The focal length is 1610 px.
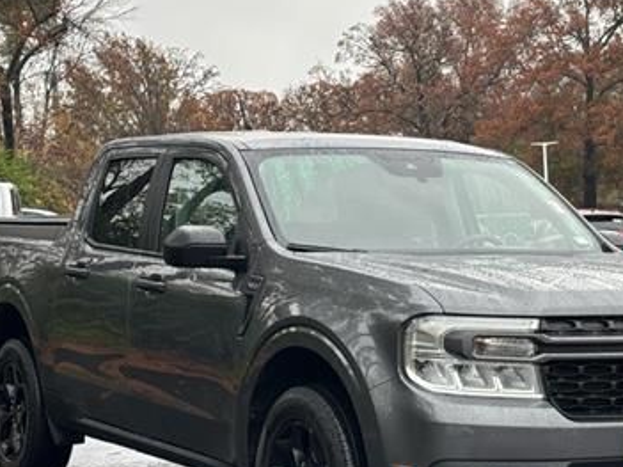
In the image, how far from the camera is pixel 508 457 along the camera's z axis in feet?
17.7

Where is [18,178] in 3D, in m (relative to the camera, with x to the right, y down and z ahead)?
(-8.19, -1.53, 45.53)

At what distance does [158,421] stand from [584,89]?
70.2 m

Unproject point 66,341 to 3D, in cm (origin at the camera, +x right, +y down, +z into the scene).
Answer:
(-121, 54, 802)

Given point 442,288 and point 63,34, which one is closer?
point 442,288

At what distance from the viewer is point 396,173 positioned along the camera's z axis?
7.10 meters

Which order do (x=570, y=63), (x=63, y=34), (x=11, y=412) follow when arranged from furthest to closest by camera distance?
(x=570, y=63) > (x=63, y=34) > (x=11, y=412)

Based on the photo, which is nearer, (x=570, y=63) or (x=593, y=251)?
(x=593, y=251)

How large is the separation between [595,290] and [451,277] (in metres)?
0.52

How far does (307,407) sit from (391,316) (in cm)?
56

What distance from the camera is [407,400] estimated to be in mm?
5489

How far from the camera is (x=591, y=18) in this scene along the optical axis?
74.6 m

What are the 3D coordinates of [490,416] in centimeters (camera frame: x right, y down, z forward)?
(61, 62, 541)

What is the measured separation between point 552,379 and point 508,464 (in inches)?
13.5

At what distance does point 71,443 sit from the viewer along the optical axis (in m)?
8.47

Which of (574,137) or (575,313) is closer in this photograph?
(575,313)

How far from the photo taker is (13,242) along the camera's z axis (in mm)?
8897

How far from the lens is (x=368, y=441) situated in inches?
222

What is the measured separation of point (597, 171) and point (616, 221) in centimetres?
4772

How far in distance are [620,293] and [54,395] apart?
3575 mm

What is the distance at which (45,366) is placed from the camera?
8306 millimetres

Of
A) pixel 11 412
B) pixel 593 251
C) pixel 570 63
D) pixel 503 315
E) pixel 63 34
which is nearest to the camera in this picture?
pixel 503 315

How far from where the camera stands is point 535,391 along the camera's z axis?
548cm
